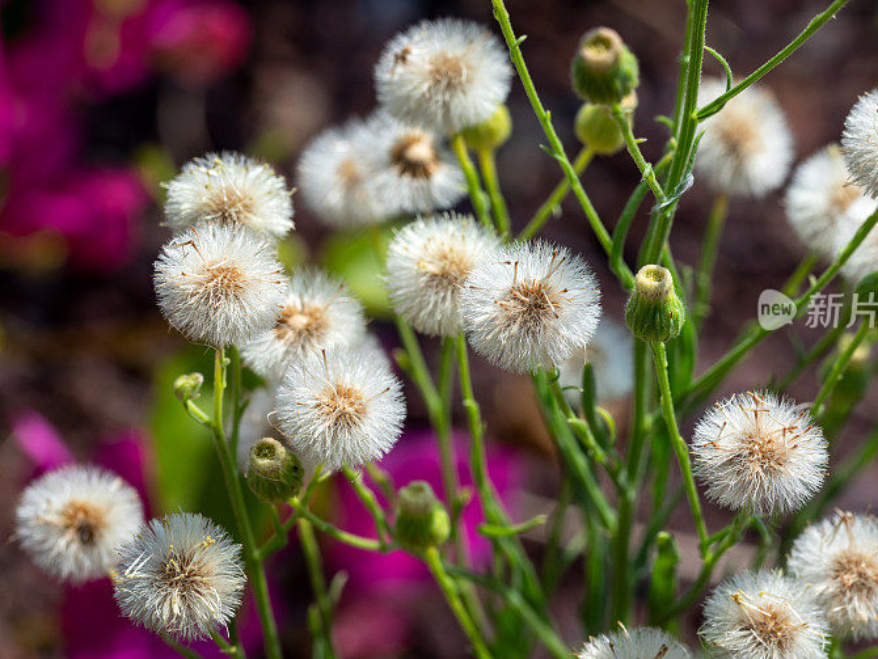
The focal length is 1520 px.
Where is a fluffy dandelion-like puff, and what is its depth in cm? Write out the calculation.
Pixel: (759, 453)
Opposite edges: (693, 434), (824, 472)
Span in pixels = √((824 - 693)² + (472 - 434)²) = 136 px
Physical span ≈ 1.8 cm
Distance = focal length × physical span / span in pixels = 1520 × 1.8 / 136 = 20.1 cm
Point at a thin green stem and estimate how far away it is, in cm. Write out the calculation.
Pixel: (679, 442)
Opposite edges: (653, 342), (705, 552)
Span in pixels = √((705 - 653)² + (552 - 342)²) = 216 px
Physical span ≈ 2.8 cm
Distance = focal length × physical span / span in pixels = 1520 × 2.8 / 216 = 19.7 cm
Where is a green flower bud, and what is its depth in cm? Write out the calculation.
Pixel: (604, 68)
Opposite edges: (599, 28), (608, 104)
Span in pixels = √((608 - 599)² + (104 - 28)²) = 77 px
Physical span ≈ 1.0 cm
Distance = focal length × physical span / span in pixels = 1520 × 1.0 / 77 = 19.7 cm
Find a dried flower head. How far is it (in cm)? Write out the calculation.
Pixel: (530, 307)
Opposite edges: (463, 320), (599, 291)
Span in pixels = √((599 - 463)² + (320 - 291)²) = 139 px
Physical span ≈ 1.8 cm
Distance = focal length × physical span / span in pixels = 1520 × 1.8 / 139 = 19.7 cm
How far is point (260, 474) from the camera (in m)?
0.20
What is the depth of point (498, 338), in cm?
19.5
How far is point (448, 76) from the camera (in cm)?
22.8
